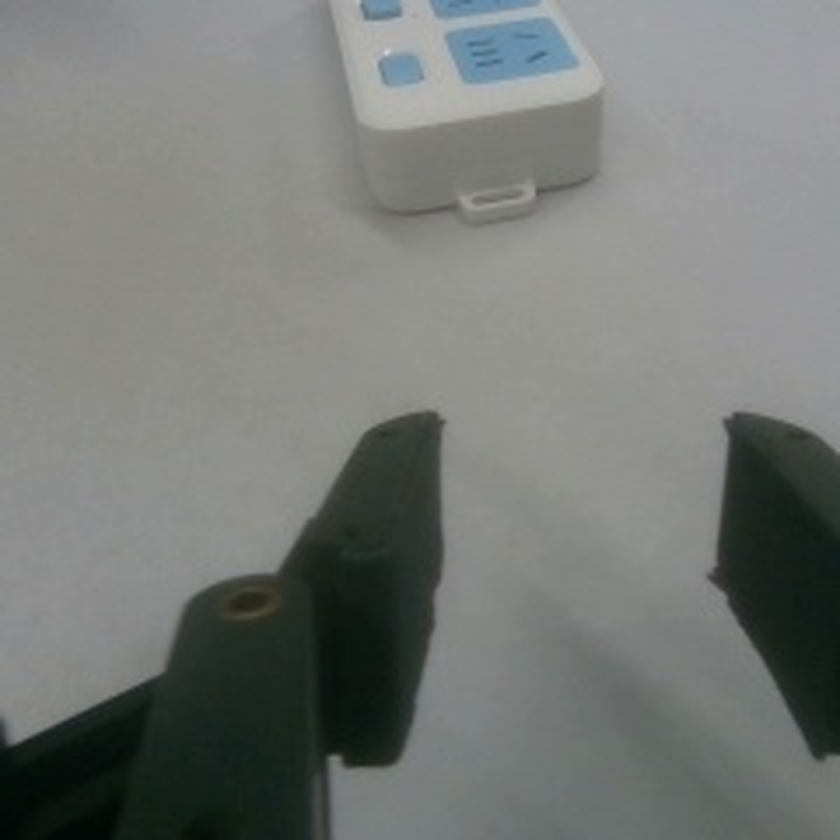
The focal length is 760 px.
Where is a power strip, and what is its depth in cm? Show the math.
Location: (474, 78)
Endpoints: (355, 112), (600, 112)
Apparent span = 600 - 355 = 245 px
Real span ~ 6.7 cm
Depth = focal length * real span / apparent span = 760 * 6.7 / 245 = 20.8 cm
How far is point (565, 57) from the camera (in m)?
0.219
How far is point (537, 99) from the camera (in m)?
0.206
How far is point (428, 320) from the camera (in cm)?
19.4
